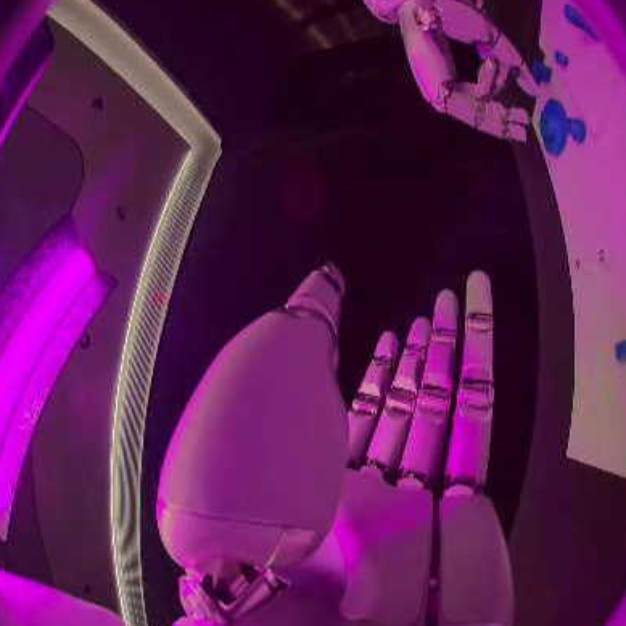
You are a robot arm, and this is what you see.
what's the real distance pixel (398, 172) to pixel (137, 430)
Answer: around 1616 mm
Distance, pixel (387, 172) to pixel (248, 168)?
Answer: around 880 mm
Camera distance of pixel (387, 172)?
Answer: around 785 mm
Need to know the nearer one: pixel (398, 172) or pixel (205, 266).
Answer: pixel (398, 172)
Pixel (248, 168) and pixel (171, 362): which of them is farther from the lens?
Answer: pixel (248, 168)
How far into the scene is pixel (248, 210), counting from the camera?
Answer: around 1086 mm
